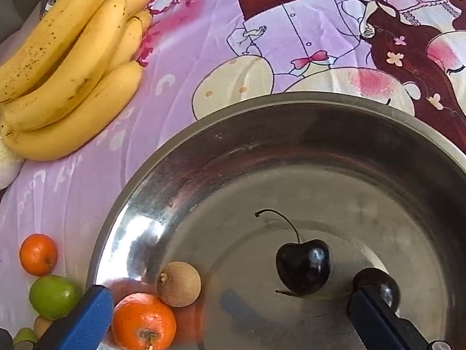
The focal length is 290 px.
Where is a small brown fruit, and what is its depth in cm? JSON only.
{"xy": [178, 284], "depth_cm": 14.4}
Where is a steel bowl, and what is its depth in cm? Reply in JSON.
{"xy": [317, 116], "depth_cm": 13.5}
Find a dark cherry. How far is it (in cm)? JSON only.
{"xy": [301, 265], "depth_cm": 12.5}
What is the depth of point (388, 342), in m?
0.074
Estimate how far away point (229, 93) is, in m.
0.182
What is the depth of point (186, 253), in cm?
16.9
